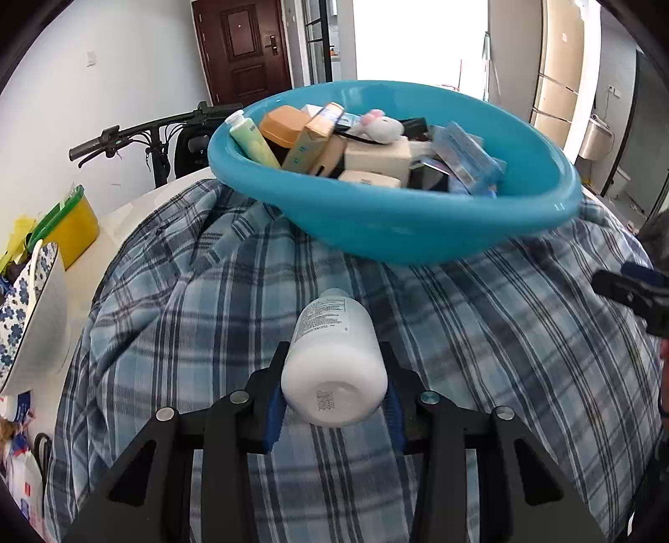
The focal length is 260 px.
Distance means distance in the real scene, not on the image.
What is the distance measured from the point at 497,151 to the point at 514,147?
2.7 cm

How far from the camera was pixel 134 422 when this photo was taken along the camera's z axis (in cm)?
9.7

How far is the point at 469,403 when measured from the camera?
131 millimetres

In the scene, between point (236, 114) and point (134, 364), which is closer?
point (134, 364)

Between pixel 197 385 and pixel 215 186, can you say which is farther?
pixel 215 186

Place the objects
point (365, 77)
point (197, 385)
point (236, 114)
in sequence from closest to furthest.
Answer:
1. point (197, 385)
2. point (236, 114)
3. point (365, 77)

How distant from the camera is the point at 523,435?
0.161 feet

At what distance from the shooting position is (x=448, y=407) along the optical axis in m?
0.067

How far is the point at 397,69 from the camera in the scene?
1070mm

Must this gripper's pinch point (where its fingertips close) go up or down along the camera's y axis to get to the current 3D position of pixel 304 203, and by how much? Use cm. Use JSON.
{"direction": "up", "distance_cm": 6.9}

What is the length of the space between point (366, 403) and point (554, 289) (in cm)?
21.8

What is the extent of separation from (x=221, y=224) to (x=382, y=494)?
0.866ft

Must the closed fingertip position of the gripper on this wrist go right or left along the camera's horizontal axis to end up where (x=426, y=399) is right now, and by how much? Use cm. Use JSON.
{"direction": "right", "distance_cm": 3.0}

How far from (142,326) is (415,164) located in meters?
0.259

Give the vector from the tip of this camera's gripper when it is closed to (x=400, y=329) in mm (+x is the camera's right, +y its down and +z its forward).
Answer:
(44, -3, 35)

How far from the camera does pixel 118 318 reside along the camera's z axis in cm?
14.7

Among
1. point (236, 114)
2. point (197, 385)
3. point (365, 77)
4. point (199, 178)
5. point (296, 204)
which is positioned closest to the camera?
point (296, 204)

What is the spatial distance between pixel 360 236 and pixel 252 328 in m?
0.098

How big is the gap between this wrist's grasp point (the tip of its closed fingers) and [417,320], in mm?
69

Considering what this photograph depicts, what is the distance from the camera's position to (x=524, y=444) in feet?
0.151

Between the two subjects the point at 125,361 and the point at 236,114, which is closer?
the point at 125,361

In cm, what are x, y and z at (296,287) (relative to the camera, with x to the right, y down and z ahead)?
(-2.8, 0.4, 19.4)

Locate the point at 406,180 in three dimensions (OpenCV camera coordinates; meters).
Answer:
(0.065, -0.091, 0.212)

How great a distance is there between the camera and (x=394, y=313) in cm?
17.4

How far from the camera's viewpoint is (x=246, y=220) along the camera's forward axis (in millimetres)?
224

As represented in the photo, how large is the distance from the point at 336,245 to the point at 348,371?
133 millimetres

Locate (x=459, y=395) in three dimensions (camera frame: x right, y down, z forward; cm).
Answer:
(7.8, 7.1, 13.5)
